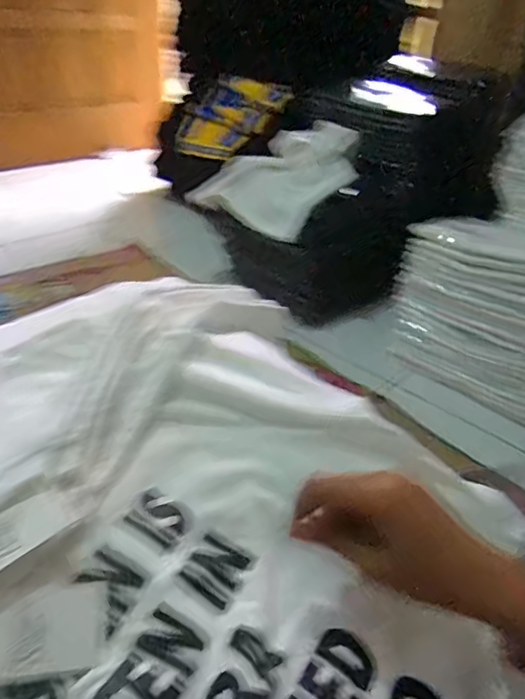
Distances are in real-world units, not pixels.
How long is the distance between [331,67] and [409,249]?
746 mm

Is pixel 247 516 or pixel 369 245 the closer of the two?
pixel 247 516

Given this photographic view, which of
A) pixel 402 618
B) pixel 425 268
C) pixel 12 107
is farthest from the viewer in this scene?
pixel 12 107

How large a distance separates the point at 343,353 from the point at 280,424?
2.736ft

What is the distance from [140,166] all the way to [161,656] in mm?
2058

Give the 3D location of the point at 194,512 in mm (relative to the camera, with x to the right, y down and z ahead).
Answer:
(-50, 120, 390)

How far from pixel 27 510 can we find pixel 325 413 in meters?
0.238

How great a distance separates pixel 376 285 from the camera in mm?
1215

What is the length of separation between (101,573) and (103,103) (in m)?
2.507

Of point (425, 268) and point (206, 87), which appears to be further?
point (206, 87)

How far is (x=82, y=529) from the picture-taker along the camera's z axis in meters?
0.355

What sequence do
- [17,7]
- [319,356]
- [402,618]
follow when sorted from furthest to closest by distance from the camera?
1. [17,7]
2. [319,356]
3. [402,618]

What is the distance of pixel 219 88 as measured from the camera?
1802mm

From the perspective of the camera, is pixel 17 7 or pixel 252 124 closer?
pixel 252 124

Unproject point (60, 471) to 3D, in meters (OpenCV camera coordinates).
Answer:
(-0.132, 0.080, 0.348)

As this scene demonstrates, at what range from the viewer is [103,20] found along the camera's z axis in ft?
7.206

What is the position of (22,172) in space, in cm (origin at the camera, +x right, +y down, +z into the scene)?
(-94.6, -69.8, 209.6)

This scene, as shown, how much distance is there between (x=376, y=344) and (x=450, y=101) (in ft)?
2.199

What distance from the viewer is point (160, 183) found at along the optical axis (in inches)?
82.98

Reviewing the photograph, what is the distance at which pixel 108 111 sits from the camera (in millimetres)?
2443

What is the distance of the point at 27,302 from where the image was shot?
4.469 feet

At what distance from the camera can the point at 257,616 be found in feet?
1.139

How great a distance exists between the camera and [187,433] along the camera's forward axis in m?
0.429
